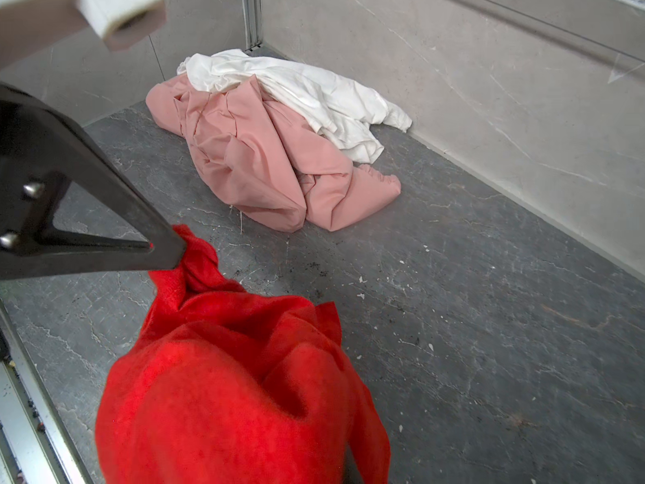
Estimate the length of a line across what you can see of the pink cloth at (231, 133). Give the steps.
Actual size ≈ 45.3 cm
Opposite edges: (161, 83), (355, 222)
Apparent size = sqrt((355 - 161)^2 + (222 - 83)^2) = 239 px
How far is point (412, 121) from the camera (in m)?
0.612
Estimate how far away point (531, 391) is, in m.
0.355
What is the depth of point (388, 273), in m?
0.425
